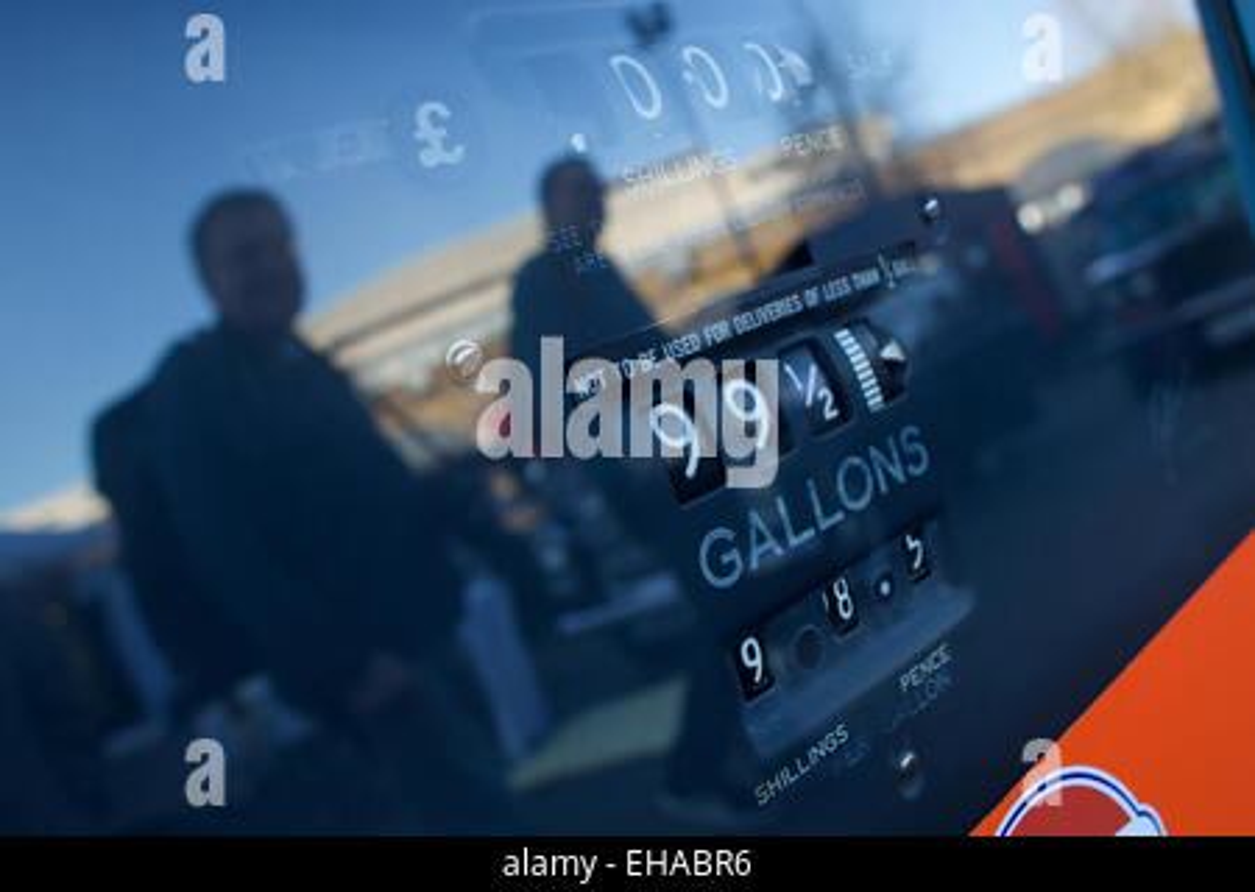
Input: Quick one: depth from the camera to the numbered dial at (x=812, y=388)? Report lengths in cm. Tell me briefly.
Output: The numbered dial at (x=812, y=388) sits about 61.7 cm away.
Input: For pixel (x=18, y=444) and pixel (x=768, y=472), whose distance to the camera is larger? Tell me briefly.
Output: Pixel (x=768, y=472) is the more distant one.
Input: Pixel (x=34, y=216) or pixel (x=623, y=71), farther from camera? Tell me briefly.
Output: It would be pixel (x=623, y=71).
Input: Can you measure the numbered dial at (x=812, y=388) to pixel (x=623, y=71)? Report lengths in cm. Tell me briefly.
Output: Around 12.6 cm, point to point.
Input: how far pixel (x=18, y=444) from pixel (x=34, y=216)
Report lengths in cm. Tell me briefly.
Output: I'd say 6.1 cm.
